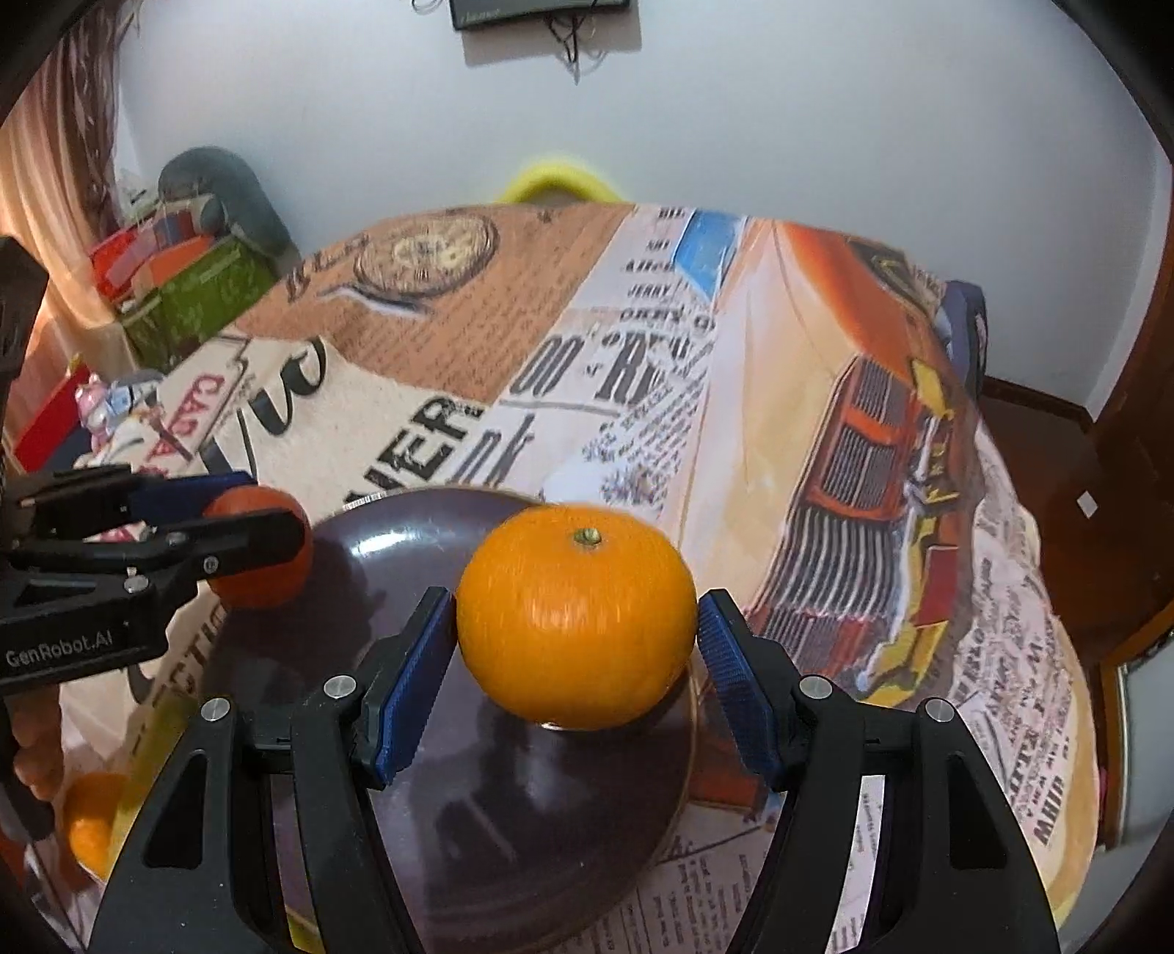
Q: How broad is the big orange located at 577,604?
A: ~0.058 m
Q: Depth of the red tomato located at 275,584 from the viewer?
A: ~0.128 m
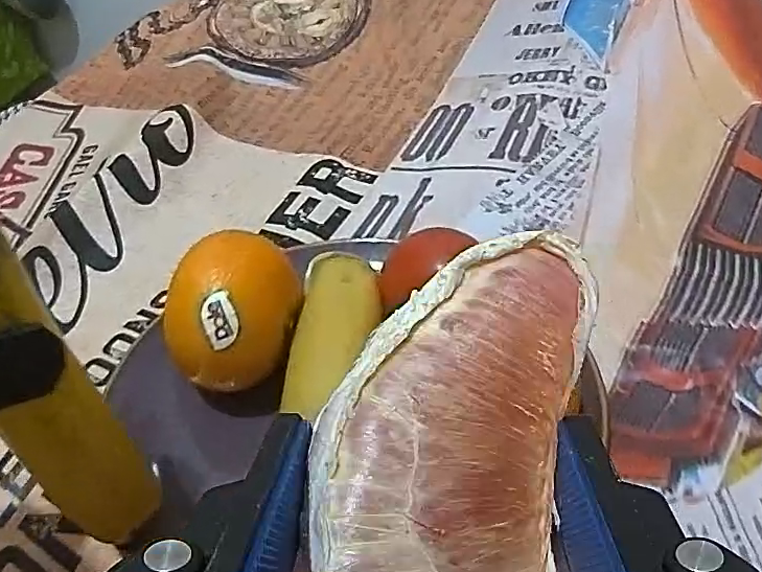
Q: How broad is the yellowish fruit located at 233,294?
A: ~0.048 m
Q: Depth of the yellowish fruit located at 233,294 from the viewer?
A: ~0.222 m
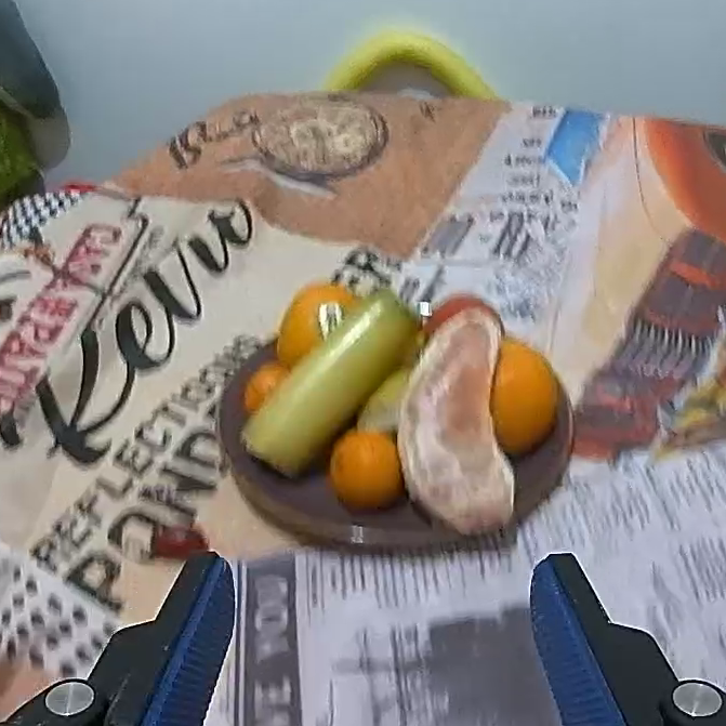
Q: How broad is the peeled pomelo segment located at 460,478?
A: ~0.043 m
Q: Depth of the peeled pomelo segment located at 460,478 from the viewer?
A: ~0.290 m
